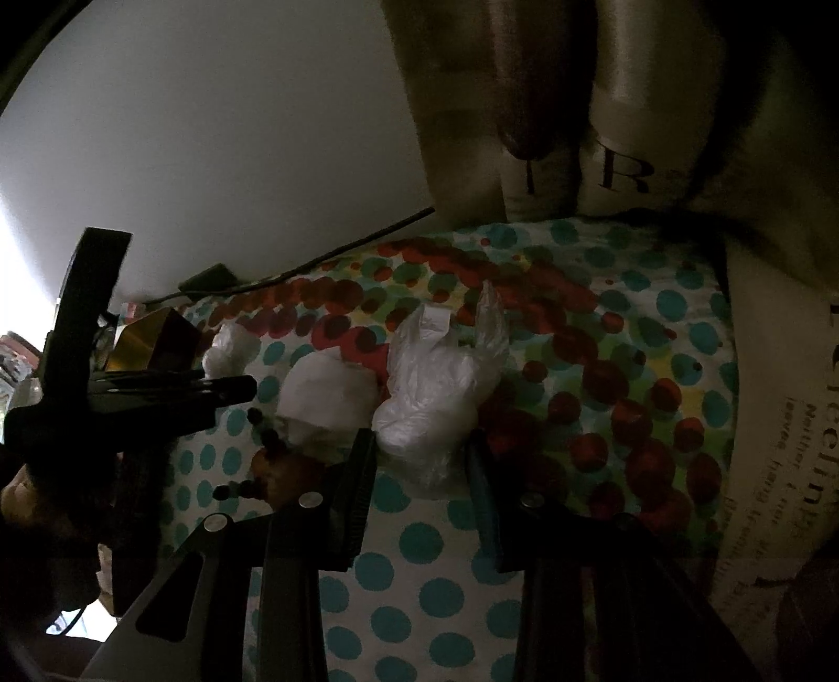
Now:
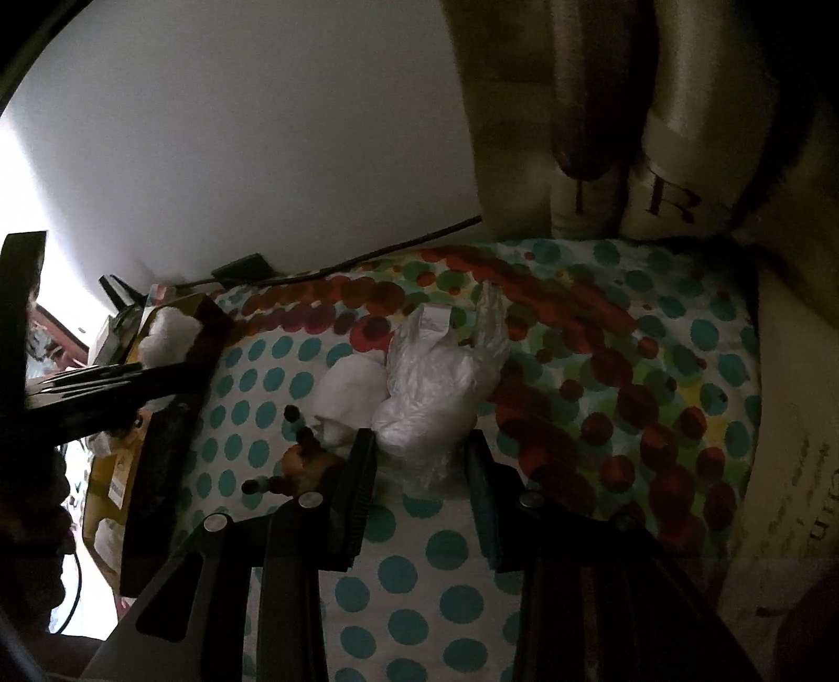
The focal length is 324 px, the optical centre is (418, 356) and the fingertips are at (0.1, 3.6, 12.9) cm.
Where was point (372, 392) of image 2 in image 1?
[331, 389]
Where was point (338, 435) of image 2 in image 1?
[302, 435]
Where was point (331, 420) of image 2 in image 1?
[294, 420]
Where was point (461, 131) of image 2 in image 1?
[407, 125]
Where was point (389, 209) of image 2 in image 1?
[343, 208]
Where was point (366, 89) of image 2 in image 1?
[311, 92]
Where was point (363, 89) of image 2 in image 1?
[308, 92]
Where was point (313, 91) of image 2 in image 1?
[261, 98]
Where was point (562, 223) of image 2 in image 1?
[515, 205]
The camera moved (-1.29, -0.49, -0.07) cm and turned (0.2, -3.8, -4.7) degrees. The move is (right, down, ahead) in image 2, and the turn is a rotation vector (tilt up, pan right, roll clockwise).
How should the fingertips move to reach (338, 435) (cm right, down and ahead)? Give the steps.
Same point in image 1: (302, 435)
Lens distortion: too large to triangulate
Depth ≈ 17.7 cm
Right of the camera ≈ -4.6 cm
Down from the camera ≈ 4.5 cm
Offset = (right, down, depth) - fingertips = (-4.6, 4.5, 17.7) - (0.1, 3.6, 12.9) = (-4.7, 0.9, 4.8) cm
Between the fingers? no
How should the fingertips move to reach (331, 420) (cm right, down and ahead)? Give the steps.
Same point in image 1: (294, 420)
Lens distortion: too large to triangulate
Depth ≈ 17.2 cm
Right of the camera ≈ -4.8 cm
Down from the camera ≈ 3.5 cm
Offset = (right, down, depth) - fingertips = (-4.8, 3.5, 17.2) - (0.1, 3.6, 12.9) = (-4.9, -0.1, 4.3) cm
Between the fingers? no
